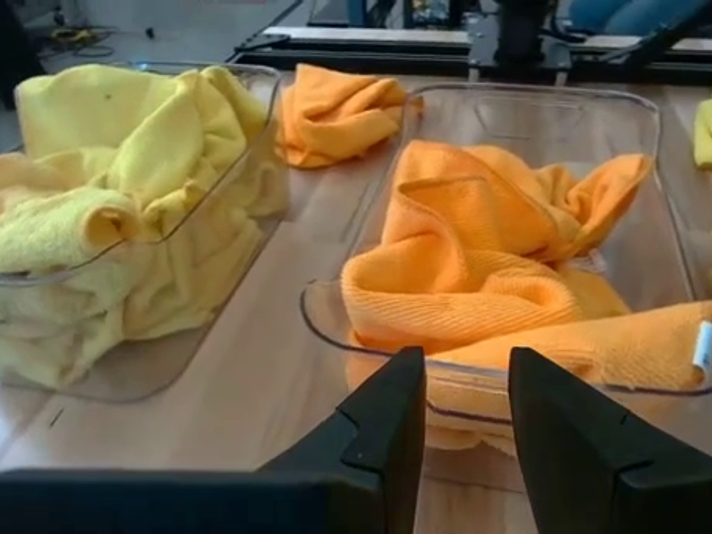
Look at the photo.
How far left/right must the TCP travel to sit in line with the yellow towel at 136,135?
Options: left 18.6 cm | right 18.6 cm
left 18.6 cm
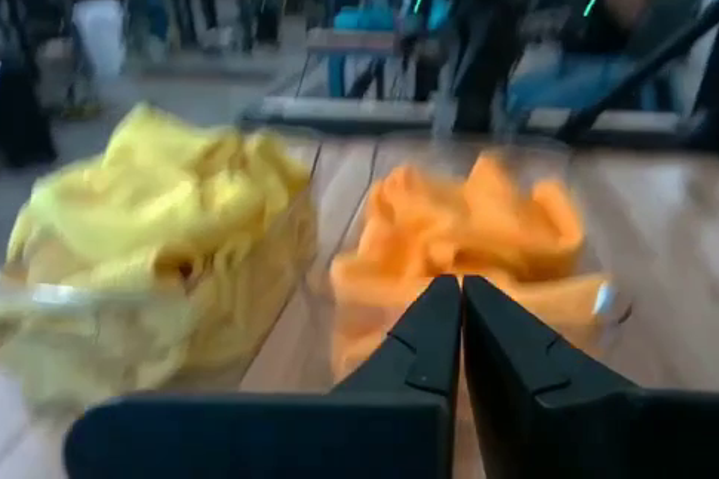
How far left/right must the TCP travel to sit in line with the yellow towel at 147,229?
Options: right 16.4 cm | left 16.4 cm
left 16.4 cm
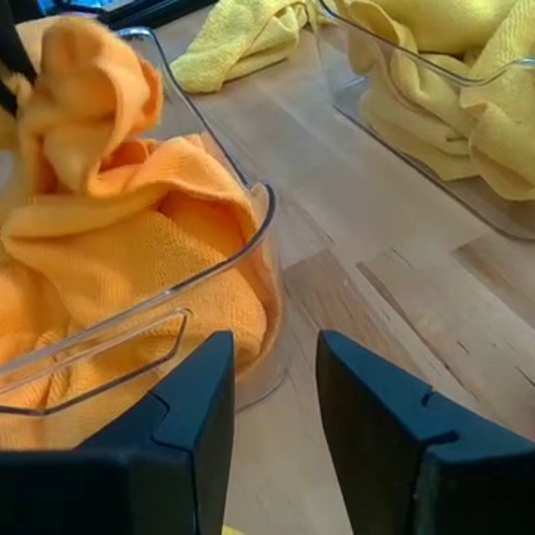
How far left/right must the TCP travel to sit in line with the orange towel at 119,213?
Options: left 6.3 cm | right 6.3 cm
left 6.3 cm
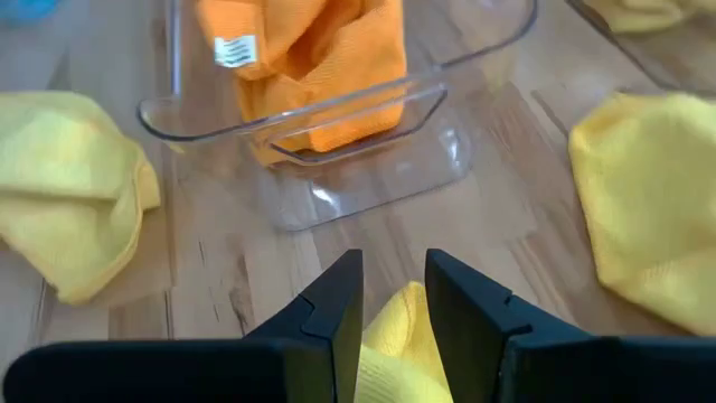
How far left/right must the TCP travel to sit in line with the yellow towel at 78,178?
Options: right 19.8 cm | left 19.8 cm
left 19.8 cm
